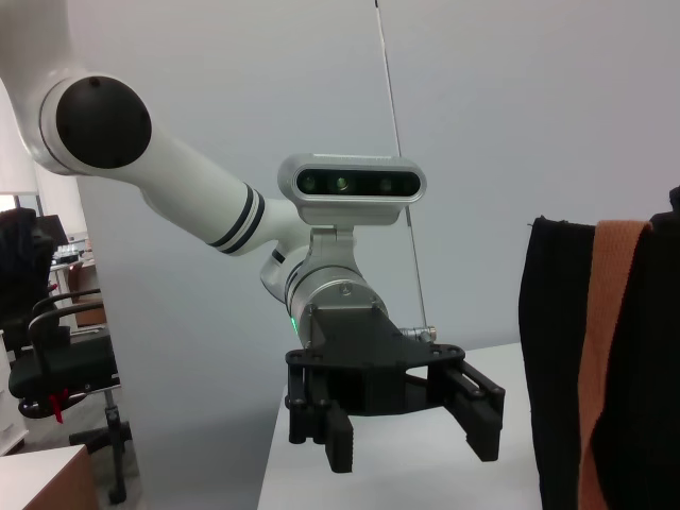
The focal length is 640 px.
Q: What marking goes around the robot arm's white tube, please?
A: Dark parallel bands
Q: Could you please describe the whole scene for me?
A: A white robot arm with a black two-fingered gripper and a silver camera module hangs over a white surface, in front of a plain grey panel. On the right is black material with an orange-brown strip running down it. To the left, past the edge of the panel, a black office chair and part of a room can be seen.
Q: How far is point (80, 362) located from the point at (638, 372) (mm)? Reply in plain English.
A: Point (80, 362) and the point at (638, 372) sit about 2525 mm from each other.
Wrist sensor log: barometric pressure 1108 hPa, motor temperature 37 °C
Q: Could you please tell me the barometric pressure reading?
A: 1108 hPa
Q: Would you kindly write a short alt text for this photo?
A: A robot arm with a gripper and a mounted camera over a white surface, beside dark material.
